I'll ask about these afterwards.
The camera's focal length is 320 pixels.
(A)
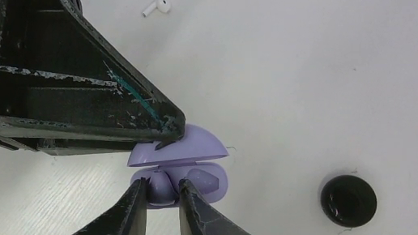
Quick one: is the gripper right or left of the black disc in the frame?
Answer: left
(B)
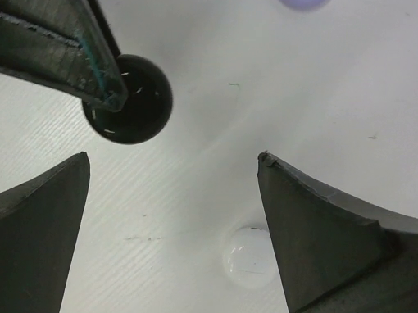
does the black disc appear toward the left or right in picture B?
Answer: left
